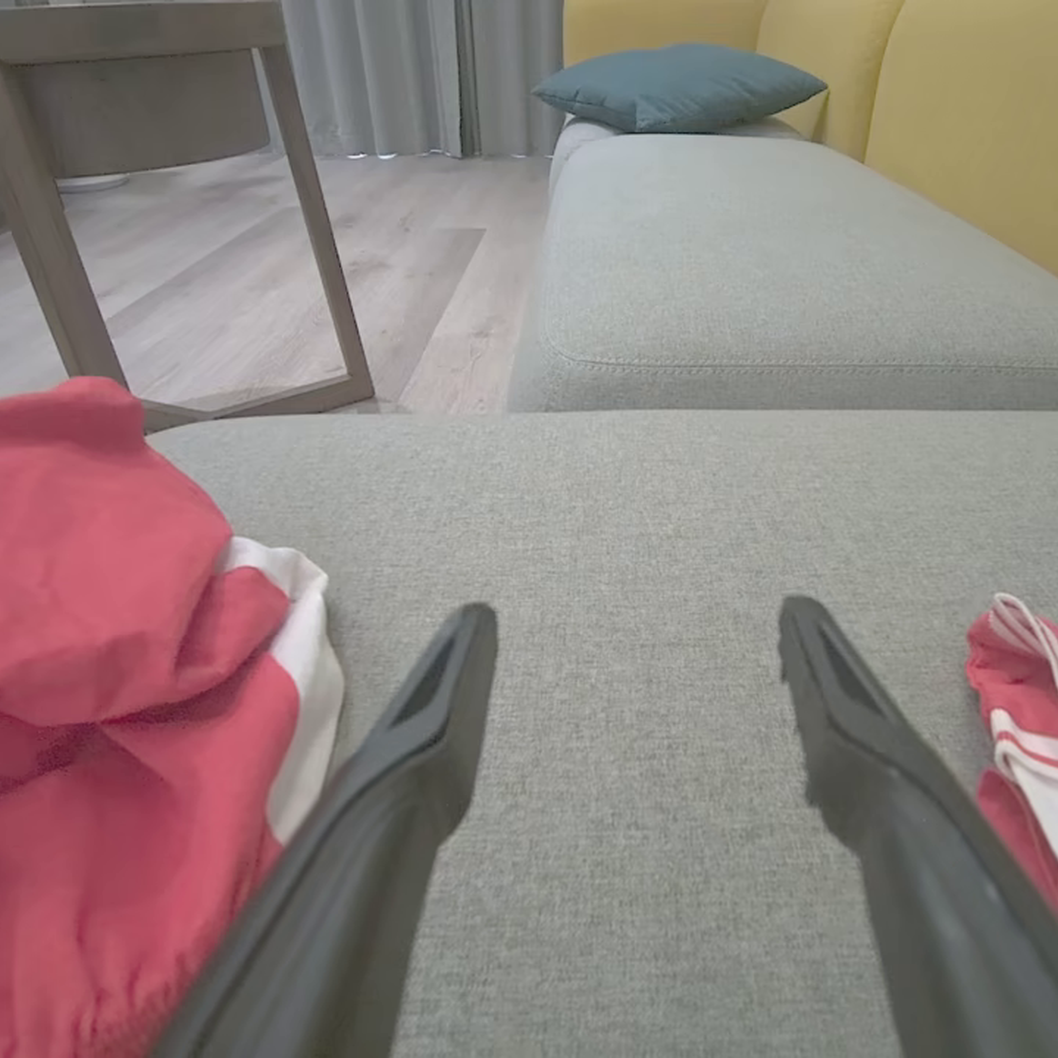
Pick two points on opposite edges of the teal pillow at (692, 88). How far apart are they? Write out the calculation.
Actual size ~ 65.5 cm
Edges: (534, 88), (826, 88)
Apparent size = 826 - 534 = 292 px
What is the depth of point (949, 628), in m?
0.25
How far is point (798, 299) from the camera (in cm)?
60.5
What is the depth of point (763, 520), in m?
0.30
